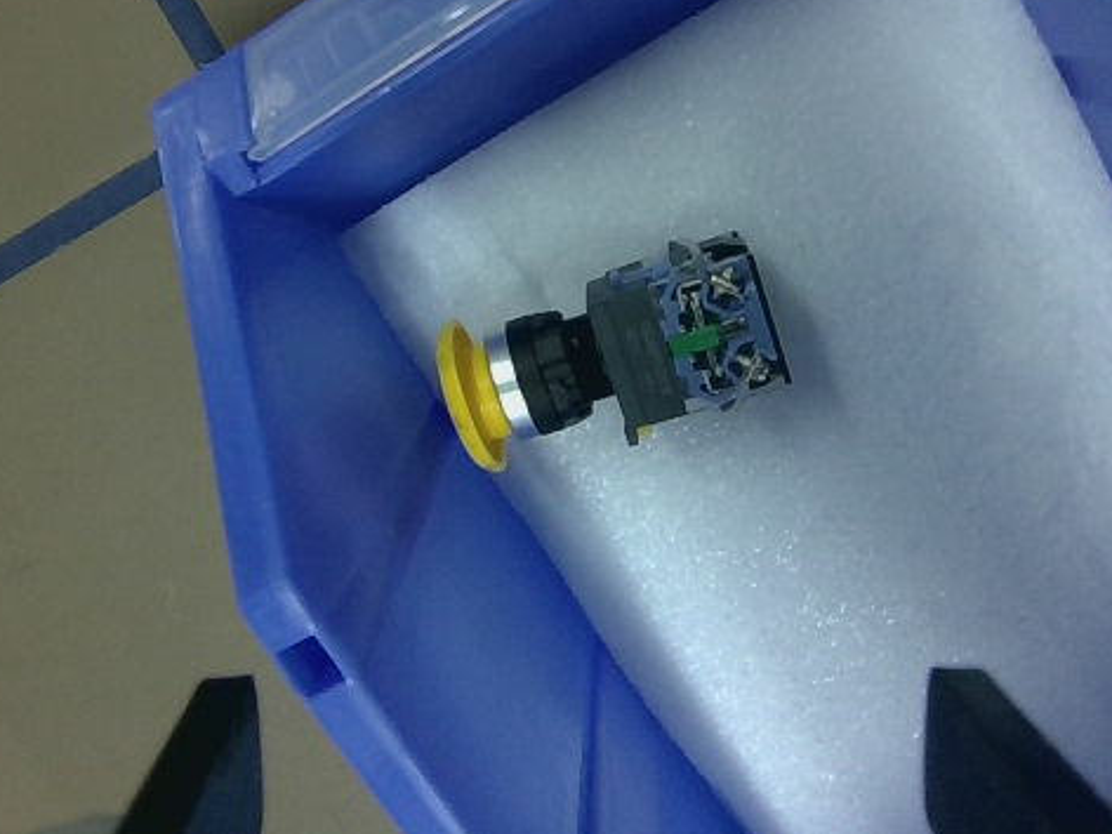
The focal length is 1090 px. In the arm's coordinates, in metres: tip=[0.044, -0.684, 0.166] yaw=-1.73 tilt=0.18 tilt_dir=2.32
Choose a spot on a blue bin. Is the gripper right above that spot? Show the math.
Blue bin: pixel (406, 599)
Going straight down, the gripper lands at: (602, 403)
Offset right in the picture ≈ -0.039 m
Offset up in the picture ≈ -0.017 m
Picture right, in the arm's axes = (cos(yaw), sin(yaw)) = (cos(-1.73), sin(-1.73)) = (-0.159, -0.987)
Picture up, in the arm's axes = (-sin(yaw), cos(yaw)) = (0.987, -0.159)
Move = offset right × picture right + offset up × picture up = -0.039 × (-0.159, -0.987) + (-0.017) × (0.987, -0.159) = (-0.011, 0.041) m
New position = tip + move = (0.044, -0.684) + (-0.011, 0.041) = (0.033, -0.643) m
Distance to move = √((-0.011)² + 0.041²) = 0.042 m
Lined up (within 0.02 m)? 0.042 ≥ 0.02, so no
